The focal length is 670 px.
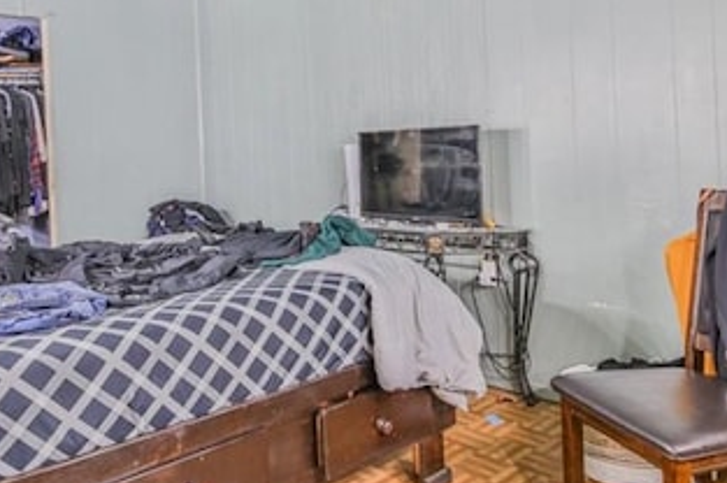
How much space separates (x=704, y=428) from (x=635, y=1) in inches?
72.8

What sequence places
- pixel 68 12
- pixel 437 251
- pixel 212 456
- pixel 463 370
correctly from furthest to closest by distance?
pixel 68 12
pixel 437 251
pixel 463 370
pixel 212 456

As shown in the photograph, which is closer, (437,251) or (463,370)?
(463,370)

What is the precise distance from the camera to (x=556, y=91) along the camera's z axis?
313 centimetres

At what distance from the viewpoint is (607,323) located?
3109 mm

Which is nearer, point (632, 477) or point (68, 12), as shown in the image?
point (632, 477)

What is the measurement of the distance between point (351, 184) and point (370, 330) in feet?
5.90

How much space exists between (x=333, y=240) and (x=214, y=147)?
9.42 feet

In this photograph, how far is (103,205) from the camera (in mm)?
4673

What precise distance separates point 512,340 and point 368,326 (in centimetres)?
139

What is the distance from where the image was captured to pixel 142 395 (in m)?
1.69

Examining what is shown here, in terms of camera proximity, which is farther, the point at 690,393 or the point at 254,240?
the point at 254,240

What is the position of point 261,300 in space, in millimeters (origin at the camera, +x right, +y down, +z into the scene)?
(-303, 162, 1976)

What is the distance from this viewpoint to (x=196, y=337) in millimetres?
1797

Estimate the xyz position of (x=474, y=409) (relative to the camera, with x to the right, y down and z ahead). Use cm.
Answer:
(50, 75, 325)

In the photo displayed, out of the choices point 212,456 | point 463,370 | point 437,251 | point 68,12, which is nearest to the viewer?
point 212,456

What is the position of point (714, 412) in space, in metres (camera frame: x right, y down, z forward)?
(0.89, 0.42, 1.84)

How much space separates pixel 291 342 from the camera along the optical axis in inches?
78.5

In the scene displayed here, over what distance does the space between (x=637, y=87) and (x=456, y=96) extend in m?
0.94

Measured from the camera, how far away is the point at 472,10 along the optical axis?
3.36 metres

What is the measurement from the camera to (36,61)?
417 centimetres

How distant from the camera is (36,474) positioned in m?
1.53

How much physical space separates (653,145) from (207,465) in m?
2.16
